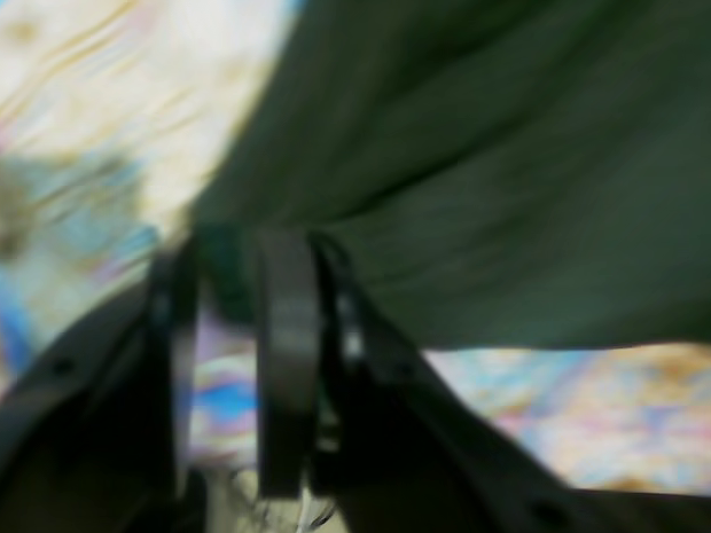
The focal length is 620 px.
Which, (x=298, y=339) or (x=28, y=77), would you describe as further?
(x=28, y=77)

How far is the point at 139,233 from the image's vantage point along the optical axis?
16.3 cm

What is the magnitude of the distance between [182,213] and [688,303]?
14.3 cm

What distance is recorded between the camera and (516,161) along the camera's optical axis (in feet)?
0.570

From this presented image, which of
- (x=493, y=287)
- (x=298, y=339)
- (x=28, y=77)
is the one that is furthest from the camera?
(x=493, y=287)

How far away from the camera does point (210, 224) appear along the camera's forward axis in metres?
0.163

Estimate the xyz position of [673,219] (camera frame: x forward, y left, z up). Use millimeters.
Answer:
(183, -83, 12)

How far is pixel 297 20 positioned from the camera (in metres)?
0.157

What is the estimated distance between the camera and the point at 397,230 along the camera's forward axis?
170 mm

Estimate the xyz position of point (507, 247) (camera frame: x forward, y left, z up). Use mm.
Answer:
(177, -39, 5)

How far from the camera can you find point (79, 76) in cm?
15.0

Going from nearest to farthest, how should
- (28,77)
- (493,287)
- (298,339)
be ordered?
(298,339), (28,77), (493,287)

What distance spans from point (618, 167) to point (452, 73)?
0.051 metres

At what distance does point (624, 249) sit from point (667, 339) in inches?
1.35

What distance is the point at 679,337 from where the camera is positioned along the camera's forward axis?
196 millimetres

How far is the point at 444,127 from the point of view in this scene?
168 millimetres

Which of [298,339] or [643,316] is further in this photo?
[643,316]

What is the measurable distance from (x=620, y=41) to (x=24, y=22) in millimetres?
147

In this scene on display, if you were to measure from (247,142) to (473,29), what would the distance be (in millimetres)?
61

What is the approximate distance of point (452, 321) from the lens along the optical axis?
0.180 m

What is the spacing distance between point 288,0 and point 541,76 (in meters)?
0.066

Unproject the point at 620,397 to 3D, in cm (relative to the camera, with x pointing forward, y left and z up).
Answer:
(21.6, -8.4, -4.3)
